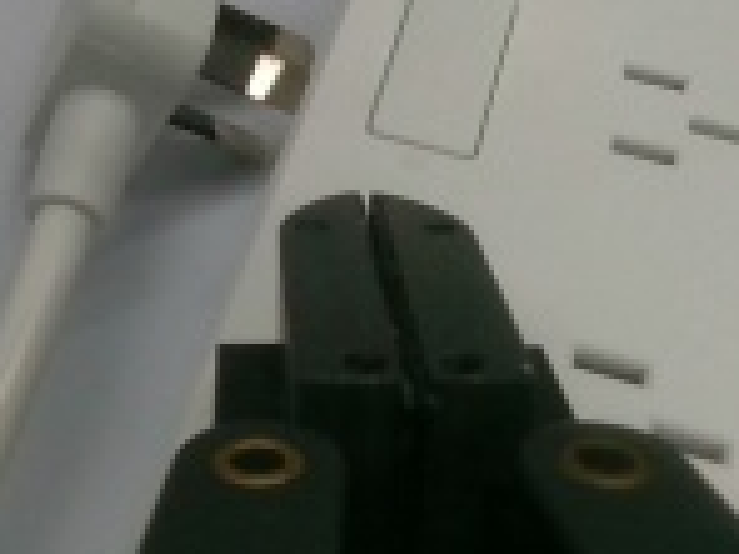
Straight-line distance, pixel (576, 336) to the plug at (162, 7): 0.063 m.
Straight-line distance, pixel (307, 466) to pixel (367, 536): 0.012 m.
Straight-line distance, pixel (511, 277) to pixel (157, 321): 0.050 m.
Straight-line distance, pixel (257, 152) to pixel (147, 361): 0.034 m.
The estimated depth of the plug at (162, 7) from the camera is 0.131 m.
When pixel (157, 321) and pixel (511, 277) are compared by camera distance, the farther is pixel (157, 321).
